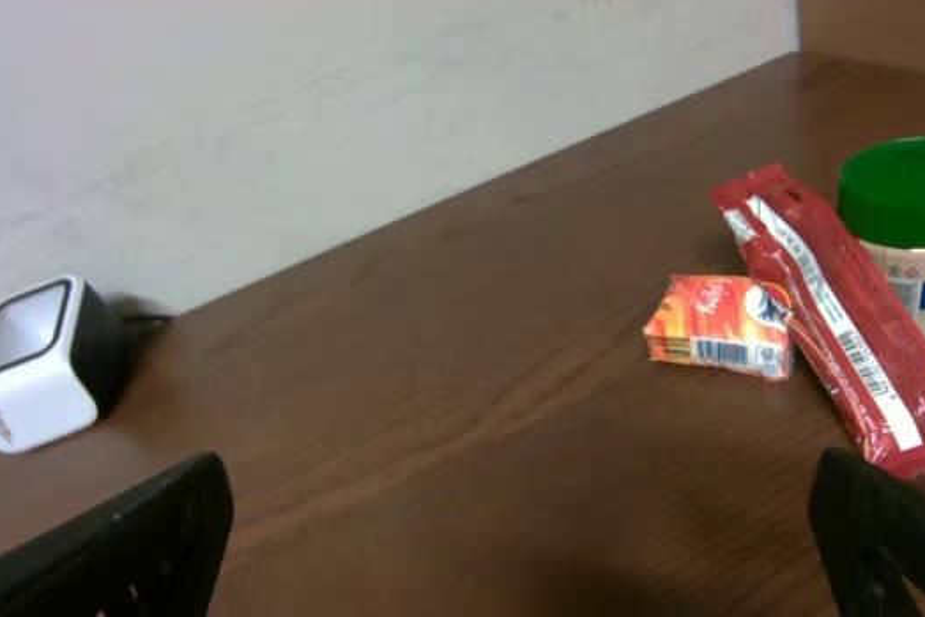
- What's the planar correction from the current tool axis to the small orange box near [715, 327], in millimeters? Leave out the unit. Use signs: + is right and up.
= [102, -67]
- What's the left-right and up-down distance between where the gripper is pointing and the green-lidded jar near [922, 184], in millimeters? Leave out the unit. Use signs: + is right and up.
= [181, 11]
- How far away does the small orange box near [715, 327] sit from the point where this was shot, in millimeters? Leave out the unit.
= 296
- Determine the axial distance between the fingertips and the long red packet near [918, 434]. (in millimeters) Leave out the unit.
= 116
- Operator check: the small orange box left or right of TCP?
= right
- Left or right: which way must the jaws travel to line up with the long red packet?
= right
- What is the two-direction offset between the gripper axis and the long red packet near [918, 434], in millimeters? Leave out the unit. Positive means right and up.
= [163, -75]
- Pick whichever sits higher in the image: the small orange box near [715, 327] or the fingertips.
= the small orange box near [715, 327]
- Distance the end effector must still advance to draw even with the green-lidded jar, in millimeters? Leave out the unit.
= 182
